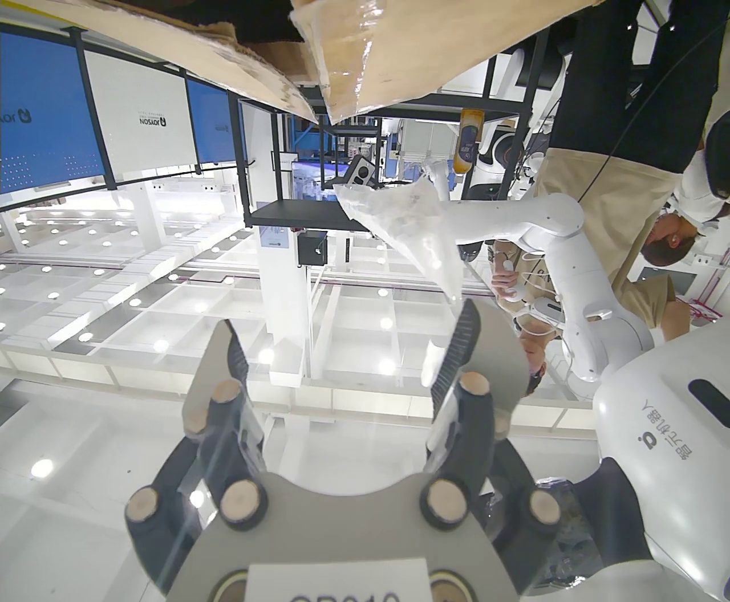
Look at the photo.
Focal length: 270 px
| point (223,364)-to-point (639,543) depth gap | 22 centimeters |
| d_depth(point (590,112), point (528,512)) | 58 centimeters |
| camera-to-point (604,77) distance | 60 centimeters |
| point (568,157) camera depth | 67 centimeters |
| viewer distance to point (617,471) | 35 centimeters |
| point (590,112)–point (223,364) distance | 99 centimeters |
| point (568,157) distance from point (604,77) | 21 centimeters |
